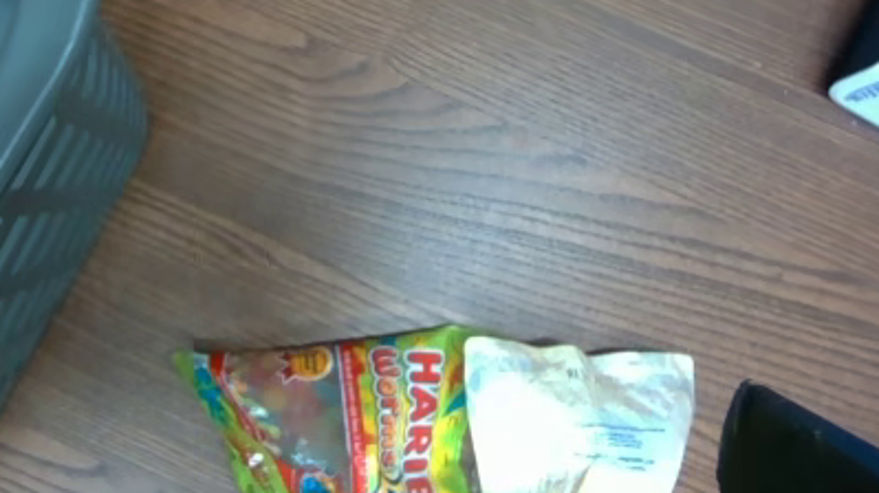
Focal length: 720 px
Prompt: Check the distance from my fingertips to the packet near (338, 414). No need to be exact.
Response: About 12 in.

